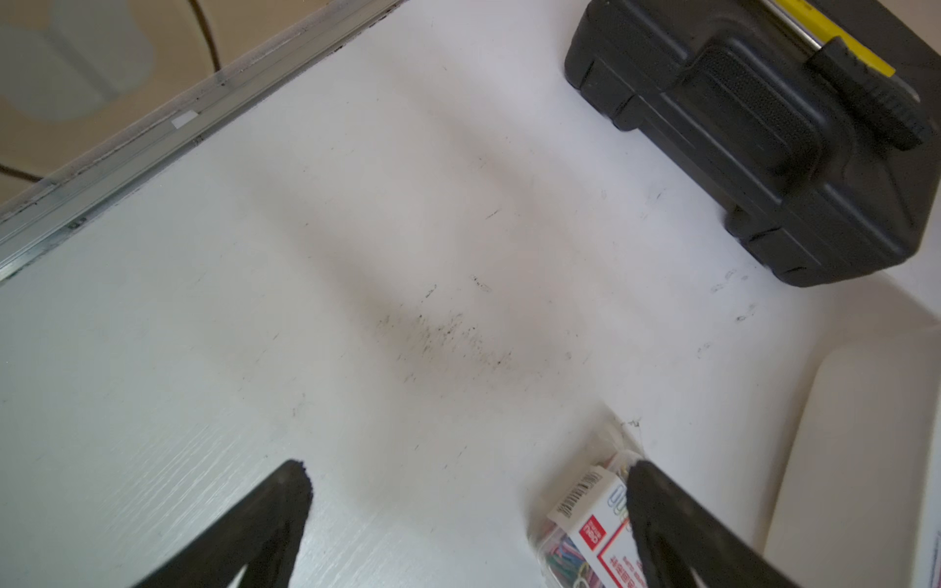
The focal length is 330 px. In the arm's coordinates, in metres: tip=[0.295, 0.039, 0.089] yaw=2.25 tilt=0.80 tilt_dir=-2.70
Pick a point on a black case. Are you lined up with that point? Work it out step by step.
Black case: pixel (694, 72)
Spot straight below the gripper: (433, 444)
Error right in the image ~ 0.151 m
Error up in the image ~ 0.206 m
Image right, in the arm's axes = (cos(yaw), sin(yaw)) = (cos(2.25), sin(2.25)) = (-0.628, 0.778)
Image up, in the arm's axes = (-sin(yaw), cos(yaw)) = (-0.778, -0.628)
Move = error right * image right + error up * image up = 0.151 * (-0.628, 0.778) + 0.206 * (-0.778, -0.628) = (-0.255, -0.012) m
Goal = tip + move = (0.295, 0.039) + (-0.255, -0.012) = (0.040, 0.027) m
Length of the move = sqrt((-0.255)**2 + (-0.012)**2) = 0.255 m
Lined up (within 0.02 m)? 0.255 >= 0.02, so no
